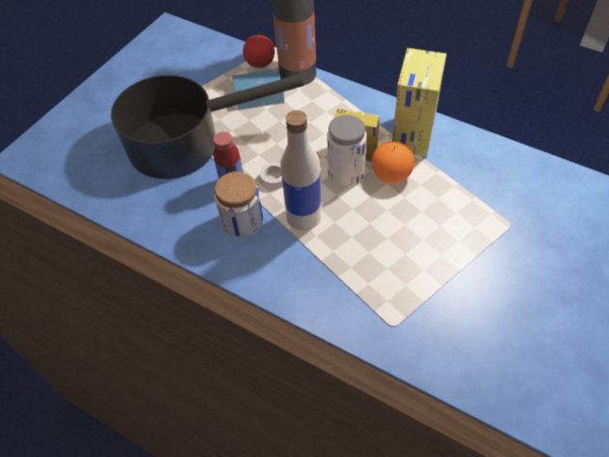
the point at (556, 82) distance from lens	235 cm
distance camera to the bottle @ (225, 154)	101 cm
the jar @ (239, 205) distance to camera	96 cm
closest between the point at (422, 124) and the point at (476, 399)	the point at (476, 399)
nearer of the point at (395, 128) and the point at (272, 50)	the point at (395, 128)
